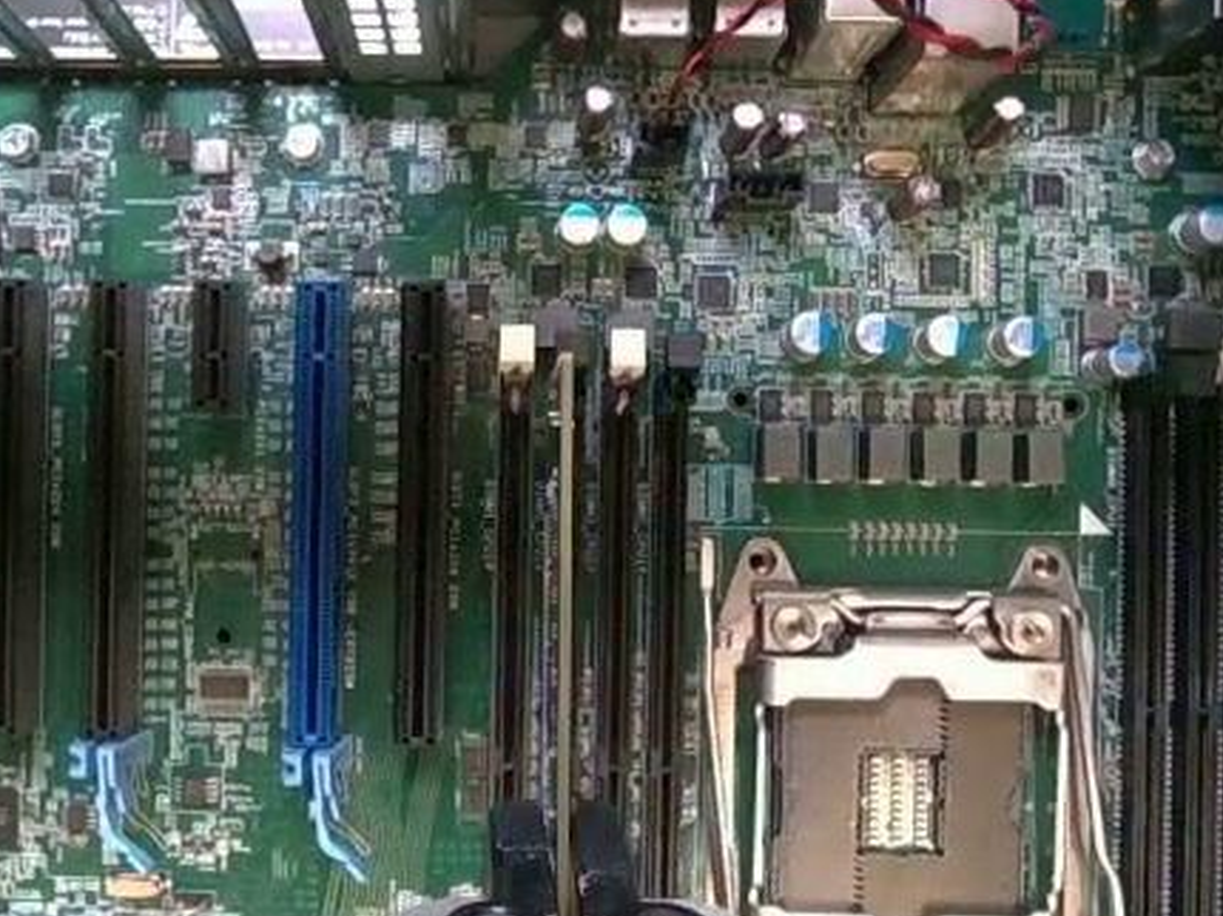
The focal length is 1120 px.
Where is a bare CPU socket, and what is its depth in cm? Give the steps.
Position in the image: (894, 766)
Edges: (760, 750), (1067, 756)
Size in pixels = √((1067 − 760)² + (756 − 750)²) = 307 px
Real size ≈ 6.1 cm
Depth = focal length × real size ÷ size in pixels = 1120 × 6.1 ÷ 307 = 22.3 cm
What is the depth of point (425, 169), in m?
0.23
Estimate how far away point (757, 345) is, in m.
0.22
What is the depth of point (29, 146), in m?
0.23
